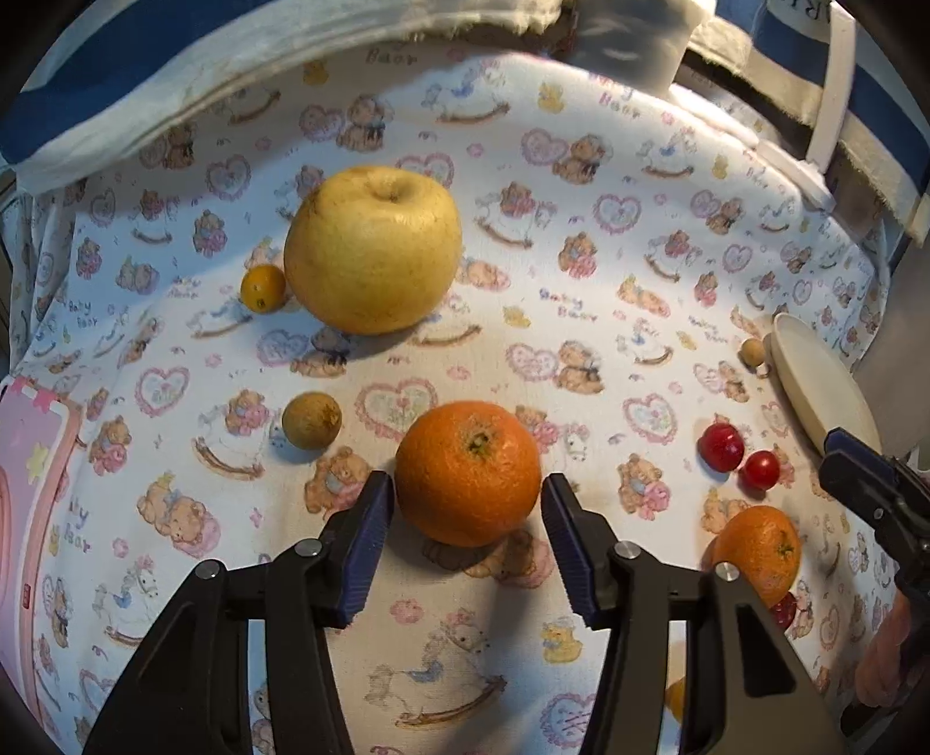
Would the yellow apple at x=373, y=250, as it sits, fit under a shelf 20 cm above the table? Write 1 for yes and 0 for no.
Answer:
1
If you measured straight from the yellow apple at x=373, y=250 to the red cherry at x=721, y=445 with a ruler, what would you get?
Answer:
about 19.2 cm
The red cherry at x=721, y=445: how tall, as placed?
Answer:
about 2.0 cm
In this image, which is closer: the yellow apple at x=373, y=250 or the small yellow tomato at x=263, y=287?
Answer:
the yellow apple
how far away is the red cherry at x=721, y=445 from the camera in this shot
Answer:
about 14.9 cm
